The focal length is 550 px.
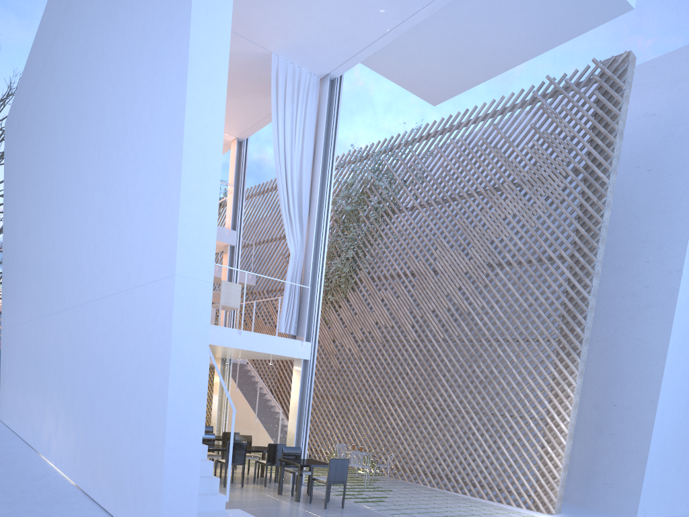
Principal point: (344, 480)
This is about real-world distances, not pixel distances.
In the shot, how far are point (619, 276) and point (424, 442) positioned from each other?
8.83 feet

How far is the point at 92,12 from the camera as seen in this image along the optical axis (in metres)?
3.91

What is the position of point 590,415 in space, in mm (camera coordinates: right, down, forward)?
(2724, -726, 6133)

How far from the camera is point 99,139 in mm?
3753

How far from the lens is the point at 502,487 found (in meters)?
5.77

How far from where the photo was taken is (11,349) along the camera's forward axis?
297 inches

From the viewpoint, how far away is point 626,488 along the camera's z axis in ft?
19.1

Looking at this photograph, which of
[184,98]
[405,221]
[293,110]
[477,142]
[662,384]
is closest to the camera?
[184,98]

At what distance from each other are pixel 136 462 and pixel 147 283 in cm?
97

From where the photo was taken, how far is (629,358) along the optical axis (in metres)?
5.79

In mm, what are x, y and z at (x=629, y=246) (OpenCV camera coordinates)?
(2980, -2458, 5790)

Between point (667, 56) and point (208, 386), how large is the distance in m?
7.69

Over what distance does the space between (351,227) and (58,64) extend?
3.59 meters

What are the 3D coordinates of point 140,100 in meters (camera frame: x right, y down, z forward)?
(-1.12, -2.09, 3.04)

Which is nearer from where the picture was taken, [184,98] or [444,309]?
[184,98]

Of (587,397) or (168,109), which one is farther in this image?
(587,397)

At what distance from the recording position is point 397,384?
22.3ft

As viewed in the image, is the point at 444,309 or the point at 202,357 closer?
the point at 202,357

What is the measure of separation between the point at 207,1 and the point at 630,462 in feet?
17.3

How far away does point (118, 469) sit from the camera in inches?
134

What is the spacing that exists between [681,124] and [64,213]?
5819mm

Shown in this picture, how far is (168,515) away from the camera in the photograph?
282 cm

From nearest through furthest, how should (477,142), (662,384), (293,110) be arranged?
(293,110) < (662,384) < (477,142)
